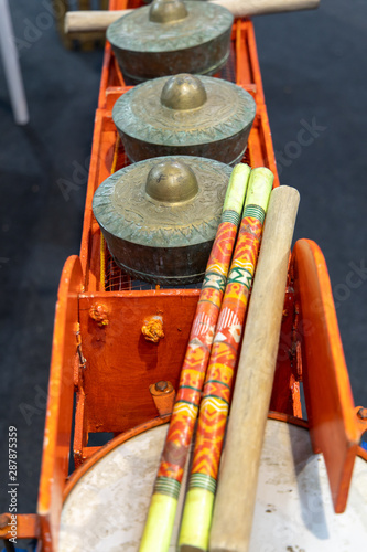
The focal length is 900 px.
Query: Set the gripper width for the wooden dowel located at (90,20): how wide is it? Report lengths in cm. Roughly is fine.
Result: About 3 centimetres across.
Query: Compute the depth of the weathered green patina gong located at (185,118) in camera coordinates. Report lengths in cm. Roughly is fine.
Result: 121 centimetres from the camera.
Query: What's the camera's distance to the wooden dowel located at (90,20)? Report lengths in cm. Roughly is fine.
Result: About 158 centimetres.
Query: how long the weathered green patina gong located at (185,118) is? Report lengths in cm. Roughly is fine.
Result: I'd guess 19 centimetres.
